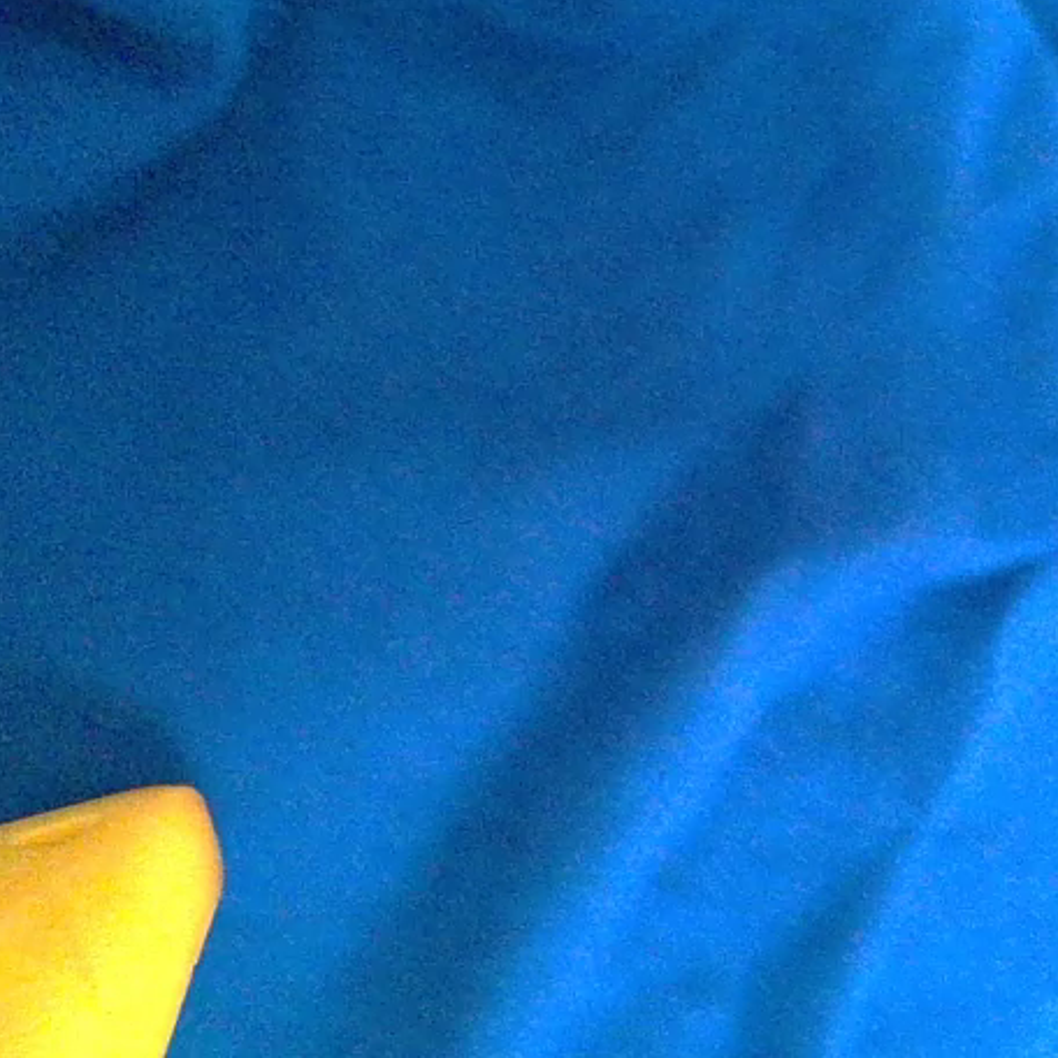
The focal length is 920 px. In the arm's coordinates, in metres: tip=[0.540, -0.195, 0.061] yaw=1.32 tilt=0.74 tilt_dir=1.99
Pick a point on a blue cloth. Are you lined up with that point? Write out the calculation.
Blue cloth: at (680, 453)
Going straight down, the gripper lands at: (549, 776)
Gap right in the picture ≈ 0.017 m
Gap up in the picture ≈ 0.042 m
Picture right, in the arm's axes = (cos(yaw), sin(yaw)) = (cos(1.32), sin(1.32)) = (0.248, 0.969)
Picture up, in the arm's axes = (-sin(yaw), cos(yaw)) = (-0.969, 0.248)
Move = gap right · picture right + gap up · picture up = 0.017 · (0.248, 0.969) + 0.042 · (-0.969, 0.248) = (-0.036, 0.027) m
Target = tip + move = (0.540, -0.195) + (-0.036, 0.027) = (0.504, -0.168) m
Length of the move = √((-0.036)² + 0.027²) = 0.045 m
Lined up (within 0.02 m)? 0.045 ≥ 0.02, so no
